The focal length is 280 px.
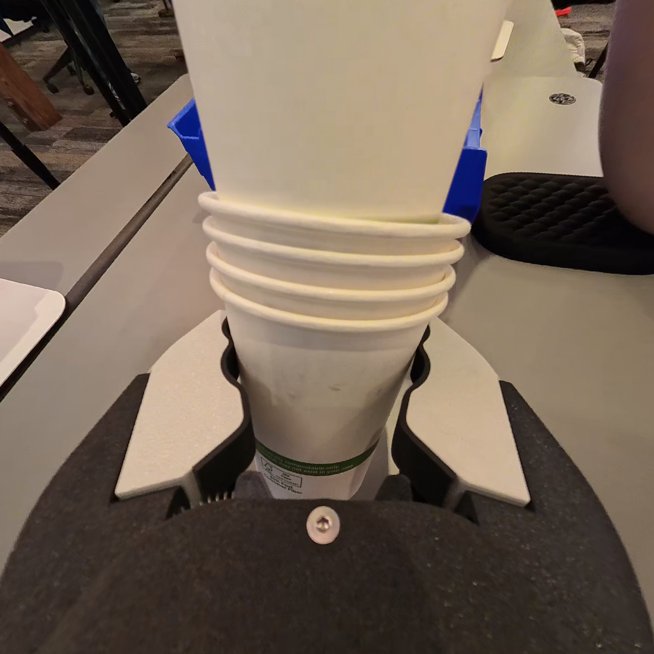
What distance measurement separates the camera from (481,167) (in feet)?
0.723

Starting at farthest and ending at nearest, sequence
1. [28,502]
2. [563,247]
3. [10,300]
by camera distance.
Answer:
[10,300], [563,247], [28,502]

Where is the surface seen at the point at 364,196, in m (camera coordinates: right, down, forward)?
(0.008, -0.028, 0.061)

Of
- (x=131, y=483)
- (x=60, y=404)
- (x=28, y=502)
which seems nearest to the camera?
(x=131, y=483)

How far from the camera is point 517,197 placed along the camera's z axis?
0.304 metres

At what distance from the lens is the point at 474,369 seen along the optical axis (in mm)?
92

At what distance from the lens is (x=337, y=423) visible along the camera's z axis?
9.9 centimetres

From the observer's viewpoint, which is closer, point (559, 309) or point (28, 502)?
point (28, 502)

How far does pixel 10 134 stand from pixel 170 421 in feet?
3.635

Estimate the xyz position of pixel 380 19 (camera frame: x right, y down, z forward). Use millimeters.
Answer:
(9, -49, 45)

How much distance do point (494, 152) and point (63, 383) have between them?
1.825 ft

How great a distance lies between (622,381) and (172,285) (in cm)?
41.1

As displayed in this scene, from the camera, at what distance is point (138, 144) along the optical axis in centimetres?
45.6

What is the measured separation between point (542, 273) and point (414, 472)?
0.292 metres

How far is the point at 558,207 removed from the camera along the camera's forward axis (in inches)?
11.48

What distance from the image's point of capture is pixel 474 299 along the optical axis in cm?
26.6

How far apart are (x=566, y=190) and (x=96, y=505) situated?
431 millimetres

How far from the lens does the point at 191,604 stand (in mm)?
40

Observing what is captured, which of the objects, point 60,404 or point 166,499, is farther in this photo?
point 60,404

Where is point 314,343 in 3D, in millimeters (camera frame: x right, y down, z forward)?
(-4, 5, 78)

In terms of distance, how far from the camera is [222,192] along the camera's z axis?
0.070 metres

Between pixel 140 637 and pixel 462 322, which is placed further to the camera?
pixel 462 322

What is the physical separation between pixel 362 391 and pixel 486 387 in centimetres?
3.7
